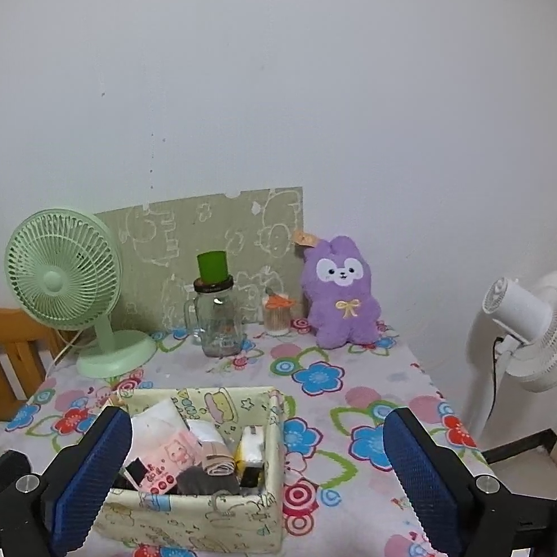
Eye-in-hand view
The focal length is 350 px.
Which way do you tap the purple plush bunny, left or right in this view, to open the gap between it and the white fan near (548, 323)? Left
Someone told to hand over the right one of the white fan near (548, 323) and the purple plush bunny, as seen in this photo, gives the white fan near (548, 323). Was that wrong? No
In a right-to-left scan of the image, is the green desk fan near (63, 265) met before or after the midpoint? After
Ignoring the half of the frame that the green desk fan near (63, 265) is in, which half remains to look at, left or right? Right
